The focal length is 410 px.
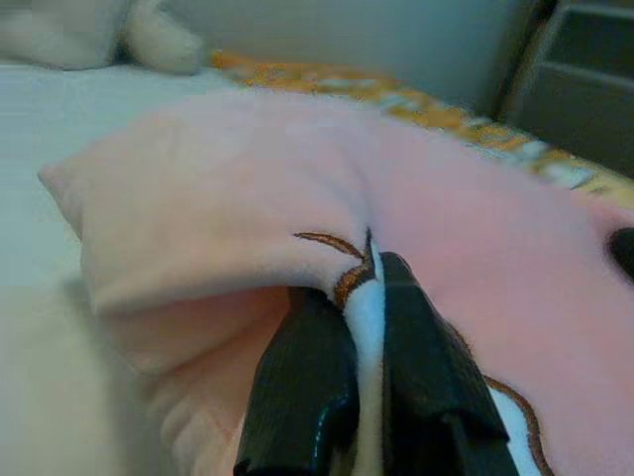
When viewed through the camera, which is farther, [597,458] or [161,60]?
[161,60]

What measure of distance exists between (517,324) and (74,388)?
0.282 meters

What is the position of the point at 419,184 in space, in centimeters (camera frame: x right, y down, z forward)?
(3.5, -1.9, 14.8)

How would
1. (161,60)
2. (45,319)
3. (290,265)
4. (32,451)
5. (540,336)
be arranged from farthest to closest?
(161,60) > (45,319) > (32,451) > (540,336) > (290,265)

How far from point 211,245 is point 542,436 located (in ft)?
0.254

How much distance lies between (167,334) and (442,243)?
0.281 ft

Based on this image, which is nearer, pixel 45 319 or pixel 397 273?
pixel 397 273

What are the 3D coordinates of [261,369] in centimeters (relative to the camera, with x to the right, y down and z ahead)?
(-1.0, 2.1, 6.5)

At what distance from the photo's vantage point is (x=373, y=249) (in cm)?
8.0

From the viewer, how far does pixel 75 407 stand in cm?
26.0

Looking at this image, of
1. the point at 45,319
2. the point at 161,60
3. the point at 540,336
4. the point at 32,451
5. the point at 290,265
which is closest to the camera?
the point at 290,265

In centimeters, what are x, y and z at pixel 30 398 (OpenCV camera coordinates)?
(-18.6, 10.2, 25.9)

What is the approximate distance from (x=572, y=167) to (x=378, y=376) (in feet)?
3.293

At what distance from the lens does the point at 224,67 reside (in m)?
1.166

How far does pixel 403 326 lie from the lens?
0.066 metres

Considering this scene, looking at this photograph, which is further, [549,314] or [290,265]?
[549,314]

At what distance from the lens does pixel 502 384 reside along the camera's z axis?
8.6cm

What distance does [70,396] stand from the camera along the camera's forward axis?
0.265 meters

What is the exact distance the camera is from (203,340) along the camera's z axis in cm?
10.1

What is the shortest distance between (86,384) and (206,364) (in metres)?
0.222

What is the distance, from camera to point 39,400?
25.9 centimetres

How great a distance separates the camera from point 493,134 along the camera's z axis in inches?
40.54

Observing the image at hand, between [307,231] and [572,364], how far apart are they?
7.3 cm
